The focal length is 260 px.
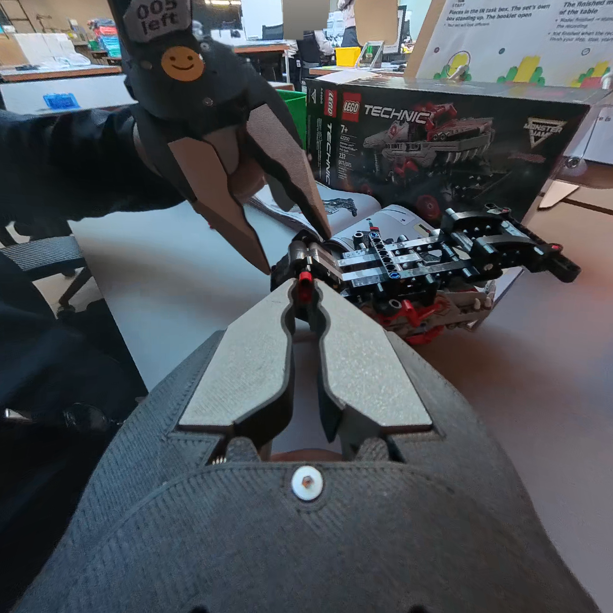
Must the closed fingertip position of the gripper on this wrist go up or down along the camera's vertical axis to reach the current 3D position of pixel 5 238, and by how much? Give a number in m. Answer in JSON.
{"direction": "up", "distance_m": 0.236}

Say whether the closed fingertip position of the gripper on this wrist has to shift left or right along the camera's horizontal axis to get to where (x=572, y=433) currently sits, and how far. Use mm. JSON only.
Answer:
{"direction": "right", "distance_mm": 174}

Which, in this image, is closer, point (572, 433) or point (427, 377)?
point (427, 377)

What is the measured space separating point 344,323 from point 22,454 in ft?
0.73

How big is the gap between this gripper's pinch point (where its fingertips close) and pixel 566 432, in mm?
197

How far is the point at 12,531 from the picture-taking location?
0.15 metres

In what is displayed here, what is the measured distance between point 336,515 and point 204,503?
2.4 cm

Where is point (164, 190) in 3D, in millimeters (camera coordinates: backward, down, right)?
(-262, -118, -145)

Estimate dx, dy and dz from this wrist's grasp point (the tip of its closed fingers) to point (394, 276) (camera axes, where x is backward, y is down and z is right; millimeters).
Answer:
(-7, -4, 55)

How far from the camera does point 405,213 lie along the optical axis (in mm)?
344

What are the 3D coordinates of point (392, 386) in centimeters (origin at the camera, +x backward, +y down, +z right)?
(-7.5, 2.3, 2.5)

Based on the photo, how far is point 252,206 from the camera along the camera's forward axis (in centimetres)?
41.0

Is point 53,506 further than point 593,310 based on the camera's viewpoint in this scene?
No

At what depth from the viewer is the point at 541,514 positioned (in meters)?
0.14

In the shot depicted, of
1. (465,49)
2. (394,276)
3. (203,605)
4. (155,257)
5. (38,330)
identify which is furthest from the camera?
(465,49)

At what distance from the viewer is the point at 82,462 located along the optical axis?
0.639 ft

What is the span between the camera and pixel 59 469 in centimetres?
17.9

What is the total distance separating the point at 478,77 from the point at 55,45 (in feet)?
13.45

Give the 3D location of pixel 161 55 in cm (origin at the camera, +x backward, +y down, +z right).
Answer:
(-16.4, -16.0, -9.3)

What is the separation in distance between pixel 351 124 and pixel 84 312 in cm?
43.2

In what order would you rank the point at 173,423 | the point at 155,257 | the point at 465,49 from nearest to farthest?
1. the point at 173,423
2. the point at 155,257
3. the point at 465,49

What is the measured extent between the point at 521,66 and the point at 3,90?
1608 mm

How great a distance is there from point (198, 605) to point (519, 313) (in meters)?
0.30

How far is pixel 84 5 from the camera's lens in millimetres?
3862

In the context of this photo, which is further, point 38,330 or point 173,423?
point 38,330

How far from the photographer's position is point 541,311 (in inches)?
9.50

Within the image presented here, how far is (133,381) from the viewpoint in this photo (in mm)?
247
